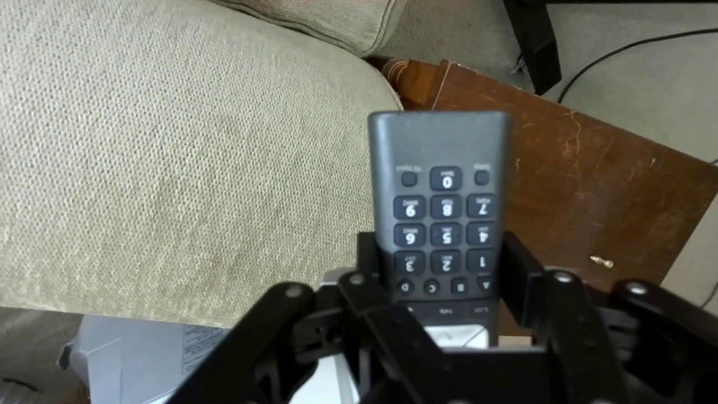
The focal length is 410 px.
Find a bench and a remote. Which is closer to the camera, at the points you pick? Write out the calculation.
Bench: at (594, 186), depth ~ 64.7 cm
Remote: at (441, 216), depth ~ 14.5 cm
Depths: 14.5 < 64.7
Closer: remote
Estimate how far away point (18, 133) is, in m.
0.262
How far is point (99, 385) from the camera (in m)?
0.548
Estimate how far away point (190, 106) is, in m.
0.310
